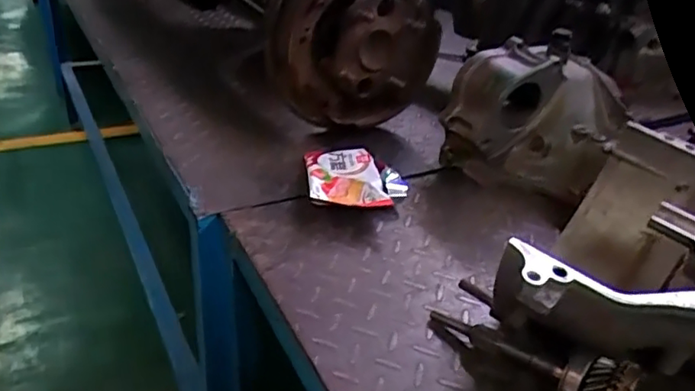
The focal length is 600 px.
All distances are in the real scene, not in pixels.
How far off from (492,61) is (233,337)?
0.450 meters

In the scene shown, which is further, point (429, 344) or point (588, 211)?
point (588, 211)

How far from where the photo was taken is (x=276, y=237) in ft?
2.012

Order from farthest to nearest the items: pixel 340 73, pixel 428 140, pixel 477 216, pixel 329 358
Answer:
1. pixel 428 140
2. pixel 340 73
3. pixel 477 216
4. pixel 329 358

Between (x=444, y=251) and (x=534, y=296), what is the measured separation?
0.231m

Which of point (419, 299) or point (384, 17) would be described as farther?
point (384, 17)

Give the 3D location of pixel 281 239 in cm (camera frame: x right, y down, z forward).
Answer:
(-6.7, 4.5, 61.0)

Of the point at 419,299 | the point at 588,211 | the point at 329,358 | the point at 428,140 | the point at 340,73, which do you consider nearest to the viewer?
the point at 329,358

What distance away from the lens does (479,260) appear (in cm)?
61.7

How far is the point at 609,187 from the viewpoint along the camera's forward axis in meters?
0.619

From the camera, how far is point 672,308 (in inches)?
15.91

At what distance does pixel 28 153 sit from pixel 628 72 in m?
2.204

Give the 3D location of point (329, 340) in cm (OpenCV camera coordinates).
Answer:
(-1.5, 12.2, 50.1)

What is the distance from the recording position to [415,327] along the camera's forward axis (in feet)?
1.720

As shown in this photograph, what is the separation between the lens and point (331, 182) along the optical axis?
70.1cm

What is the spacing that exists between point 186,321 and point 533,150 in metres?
1.051

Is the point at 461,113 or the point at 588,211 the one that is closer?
the point at 588,211

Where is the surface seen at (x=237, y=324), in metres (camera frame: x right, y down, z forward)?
(-0.126, 0.147, 0.682)

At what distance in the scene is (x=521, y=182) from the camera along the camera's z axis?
0.740 m

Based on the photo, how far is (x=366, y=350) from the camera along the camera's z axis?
1.634 ft

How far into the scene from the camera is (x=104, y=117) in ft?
9.018

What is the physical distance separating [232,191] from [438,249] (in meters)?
0.287

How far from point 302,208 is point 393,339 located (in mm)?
199
